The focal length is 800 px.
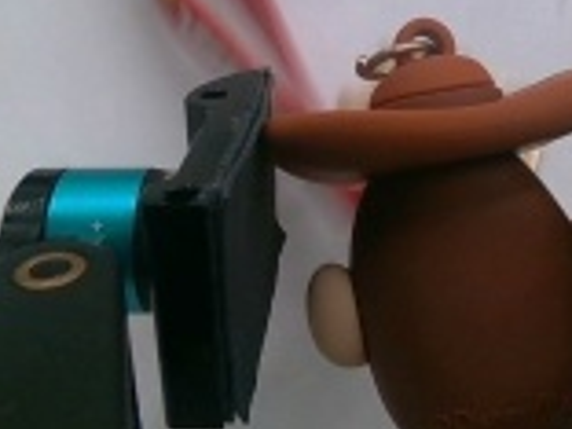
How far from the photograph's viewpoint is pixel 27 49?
15.5 cm

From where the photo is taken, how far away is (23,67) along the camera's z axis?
15.3cm

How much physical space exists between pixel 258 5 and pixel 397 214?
0.073 m

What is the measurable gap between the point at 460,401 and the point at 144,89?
90 mm

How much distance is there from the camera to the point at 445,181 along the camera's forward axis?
0.095 metres

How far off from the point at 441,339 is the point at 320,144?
2.7cm

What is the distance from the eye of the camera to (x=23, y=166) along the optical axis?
14.5 centimetres

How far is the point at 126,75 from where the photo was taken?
153 millimetres

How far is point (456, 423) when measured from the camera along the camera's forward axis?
8.8cm

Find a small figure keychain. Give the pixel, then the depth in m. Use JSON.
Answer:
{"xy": [474, 295], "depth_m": 0.089}

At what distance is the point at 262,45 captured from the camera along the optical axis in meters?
0.153

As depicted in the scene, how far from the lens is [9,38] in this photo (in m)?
0.156

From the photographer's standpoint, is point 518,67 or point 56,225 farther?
point 518,67

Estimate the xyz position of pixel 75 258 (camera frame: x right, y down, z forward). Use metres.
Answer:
(-0.019, 0.004, 0.075)

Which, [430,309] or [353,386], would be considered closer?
[430,309]

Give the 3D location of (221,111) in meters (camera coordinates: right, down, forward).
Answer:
(-0.008, -0.013, 0.097)

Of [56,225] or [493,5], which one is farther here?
[493,5]
